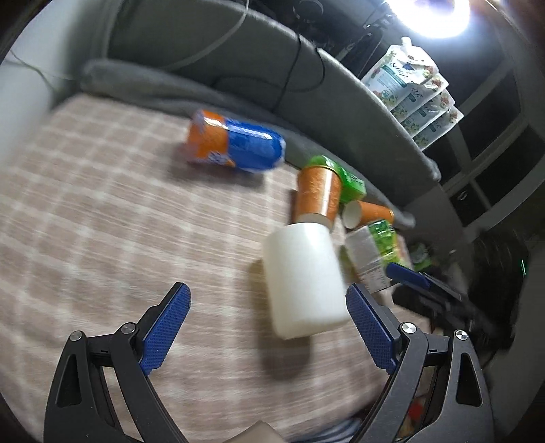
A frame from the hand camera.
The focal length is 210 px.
- Tell me the distance from the viewpoint to the spot at pixel (276, 141). Answer in cm.
= 25.6
- Could you figure out which of the spot at pixel (399, 267) and the spot at pixel (253, 361) is farther away?
= spot at pixel (399, 267)
- Estimate depth: the spot at pixel (339, 168). Answer in cm.
= 32.3
- Measure the spot at pixel (276, 141) to the spot at pixel (299, 74), straight line. Answer in cm.
= 13.9
